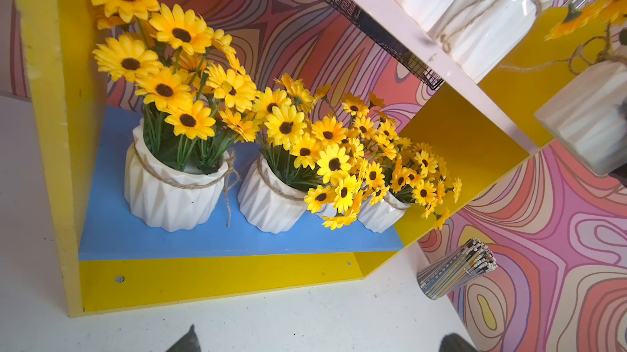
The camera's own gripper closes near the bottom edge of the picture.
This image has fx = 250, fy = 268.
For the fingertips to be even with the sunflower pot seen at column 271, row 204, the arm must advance 21 cm.
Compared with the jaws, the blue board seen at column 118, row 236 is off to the left.
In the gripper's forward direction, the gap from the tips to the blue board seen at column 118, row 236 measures 14 cm.
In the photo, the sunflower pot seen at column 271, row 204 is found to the left of the gripper.
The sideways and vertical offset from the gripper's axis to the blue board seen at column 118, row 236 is 19 cm to the left and 4 cm down.
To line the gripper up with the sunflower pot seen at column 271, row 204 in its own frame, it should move 6 cm to the left and 4 cm down.
